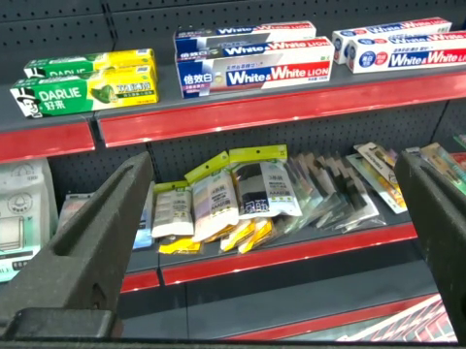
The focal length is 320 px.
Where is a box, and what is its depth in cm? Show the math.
Location: (282, 63)
Opposite edges: (179, 76), (331, 57)
Span in the image = sqrt((331 - 179)^2 + (76 - 57)^2) = 153 px
Physical span ≈ 22.5 cm
Depth = focal length * physical span / span in the image = 320 * 22.5 / 153 = 47.1 cm
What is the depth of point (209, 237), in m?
0.778
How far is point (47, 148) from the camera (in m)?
0.459
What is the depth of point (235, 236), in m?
0.756
